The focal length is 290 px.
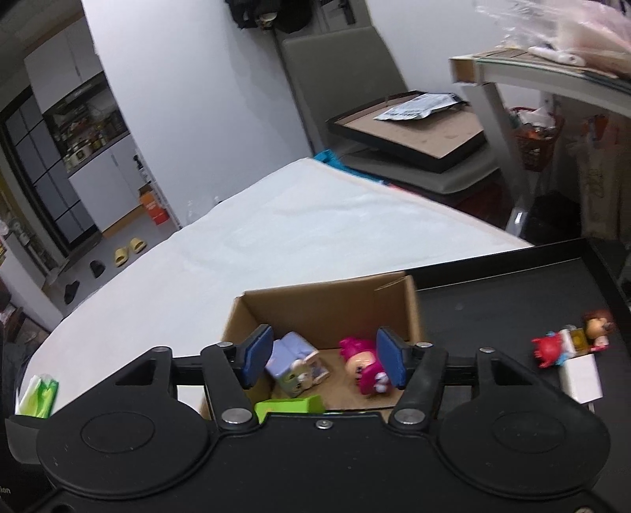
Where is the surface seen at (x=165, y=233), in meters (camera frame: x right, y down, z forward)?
(-1.066, -0.181, 1.763)

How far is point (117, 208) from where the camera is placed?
7.053 ft

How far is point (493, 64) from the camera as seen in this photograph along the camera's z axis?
25.1 cm

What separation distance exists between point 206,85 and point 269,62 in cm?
37.6

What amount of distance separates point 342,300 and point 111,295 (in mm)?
574

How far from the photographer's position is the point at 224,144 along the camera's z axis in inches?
56.01

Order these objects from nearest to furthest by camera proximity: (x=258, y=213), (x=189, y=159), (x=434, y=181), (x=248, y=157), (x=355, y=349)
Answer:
(x=355, y=349), (x=434, y=181), (x=258, y=213), (x=189, y=159), (x=248, y=157)

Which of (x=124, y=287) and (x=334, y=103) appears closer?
(x=124, y=287)

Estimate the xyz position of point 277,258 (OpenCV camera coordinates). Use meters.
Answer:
(-0.072, -0.004, 0.452)

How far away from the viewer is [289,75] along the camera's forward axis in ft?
4.620

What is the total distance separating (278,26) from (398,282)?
1.360 metres

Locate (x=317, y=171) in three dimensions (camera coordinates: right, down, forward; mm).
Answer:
(-16, -198, 636)

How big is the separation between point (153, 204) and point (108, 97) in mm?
1453

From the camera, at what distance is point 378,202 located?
0.477 metres

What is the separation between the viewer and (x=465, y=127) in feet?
2.151

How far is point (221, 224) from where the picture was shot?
0.599 m

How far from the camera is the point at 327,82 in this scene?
74.1 cm

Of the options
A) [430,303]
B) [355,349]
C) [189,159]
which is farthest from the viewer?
[189,159]

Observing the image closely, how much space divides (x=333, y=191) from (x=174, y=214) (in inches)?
48.11

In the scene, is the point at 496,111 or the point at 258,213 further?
the point at 258,213

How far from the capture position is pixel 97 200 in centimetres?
199.9

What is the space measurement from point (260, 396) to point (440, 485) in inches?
9.45

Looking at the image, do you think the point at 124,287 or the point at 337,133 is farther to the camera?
the point at 337,133
